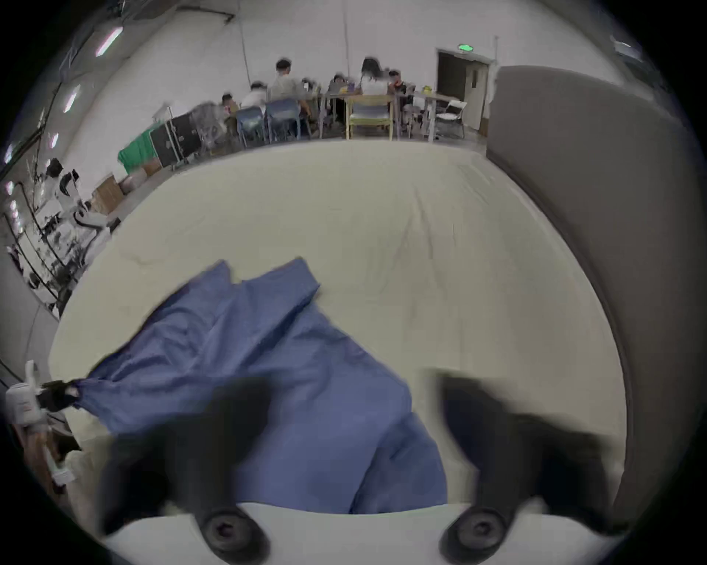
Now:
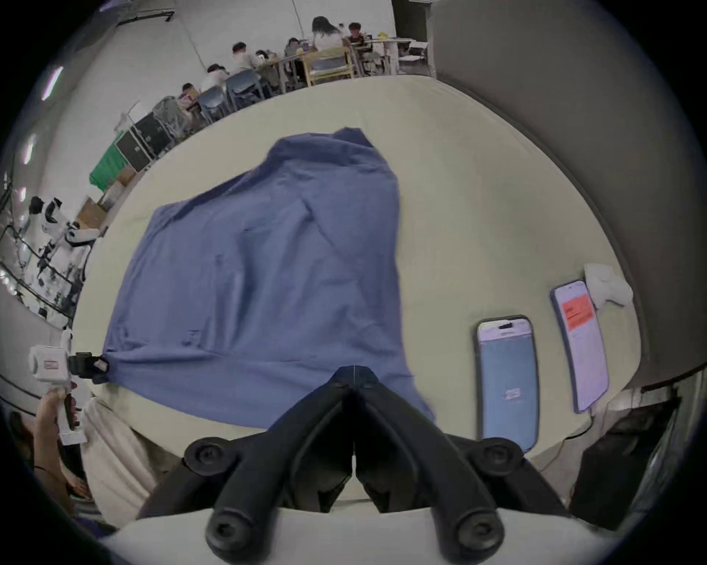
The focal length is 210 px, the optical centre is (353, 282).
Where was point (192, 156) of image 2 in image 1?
[208, 196]
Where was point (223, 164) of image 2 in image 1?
[238, 242]
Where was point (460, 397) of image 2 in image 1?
out of view
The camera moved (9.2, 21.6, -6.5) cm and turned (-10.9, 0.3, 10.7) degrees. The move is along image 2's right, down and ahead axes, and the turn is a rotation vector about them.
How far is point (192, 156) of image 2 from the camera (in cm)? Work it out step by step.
Same point in image 1: (208, 196)
Lens distortion: too large to triangulate
Depth ≈ 59.5 cm
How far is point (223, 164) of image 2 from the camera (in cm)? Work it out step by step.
Same point in image 1: (238, 242)
Lens distortion: too large to triangulate
Depth ≈ 44.8 cm
